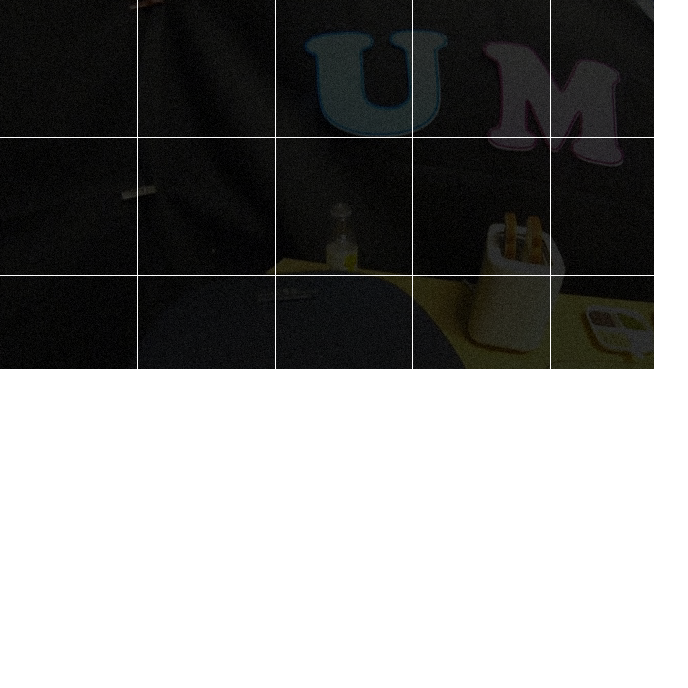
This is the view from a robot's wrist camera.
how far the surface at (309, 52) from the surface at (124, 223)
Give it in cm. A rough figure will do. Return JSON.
{"answer_cm": 70}
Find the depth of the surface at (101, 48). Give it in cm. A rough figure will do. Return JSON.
{"answer_cm": 69}
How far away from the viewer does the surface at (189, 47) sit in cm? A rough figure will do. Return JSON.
{"answer_cm": 84}
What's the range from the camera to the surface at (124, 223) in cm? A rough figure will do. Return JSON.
{"answer_cm": 77}
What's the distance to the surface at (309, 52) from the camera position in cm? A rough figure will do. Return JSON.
{"answer_cm": 78}
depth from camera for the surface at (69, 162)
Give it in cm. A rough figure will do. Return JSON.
{"answer_cm": 63}
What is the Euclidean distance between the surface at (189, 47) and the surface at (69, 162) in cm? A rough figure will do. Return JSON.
{"answer_cm": 50}
